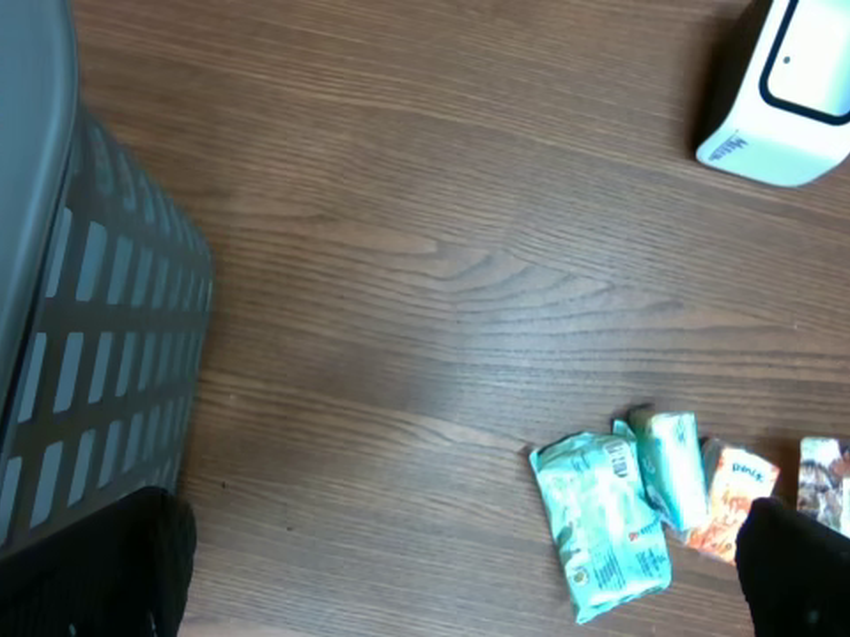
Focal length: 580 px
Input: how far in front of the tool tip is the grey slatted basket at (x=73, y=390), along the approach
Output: Approximately 8.5 centimetres.
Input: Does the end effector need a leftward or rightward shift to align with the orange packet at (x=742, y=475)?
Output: Right.
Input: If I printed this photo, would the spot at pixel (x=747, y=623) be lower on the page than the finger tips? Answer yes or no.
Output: Yes.
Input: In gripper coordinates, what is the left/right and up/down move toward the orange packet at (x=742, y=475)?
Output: 19.5 centimetres right / 19.8 centimetres down.
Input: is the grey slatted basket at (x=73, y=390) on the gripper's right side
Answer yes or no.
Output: No.
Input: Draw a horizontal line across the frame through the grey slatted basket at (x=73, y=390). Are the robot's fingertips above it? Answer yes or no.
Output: No.
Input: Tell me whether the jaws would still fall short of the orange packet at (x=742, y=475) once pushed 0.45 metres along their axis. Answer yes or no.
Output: No.
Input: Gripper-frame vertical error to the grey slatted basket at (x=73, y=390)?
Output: 2.9 centimetres down.
